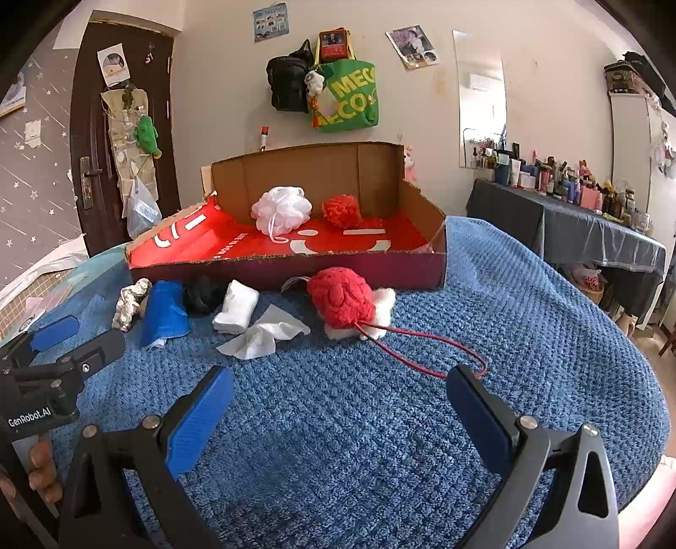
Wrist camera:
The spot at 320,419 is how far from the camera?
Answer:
5.0 in
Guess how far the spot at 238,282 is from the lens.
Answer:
9.3 in
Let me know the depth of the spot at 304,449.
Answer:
4.4 in
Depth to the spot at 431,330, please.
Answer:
7.3 in
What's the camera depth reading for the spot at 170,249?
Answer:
12.3 in
